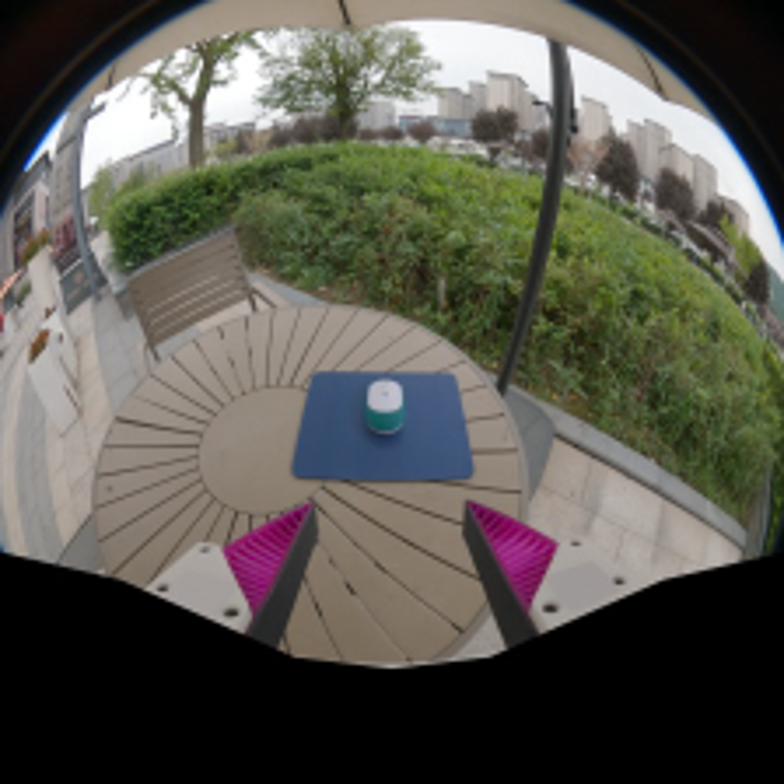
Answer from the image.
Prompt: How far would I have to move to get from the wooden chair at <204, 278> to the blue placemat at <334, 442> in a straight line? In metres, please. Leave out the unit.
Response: 0.928

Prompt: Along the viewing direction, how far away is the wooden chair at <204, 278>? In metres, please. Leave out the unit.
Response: 0.929

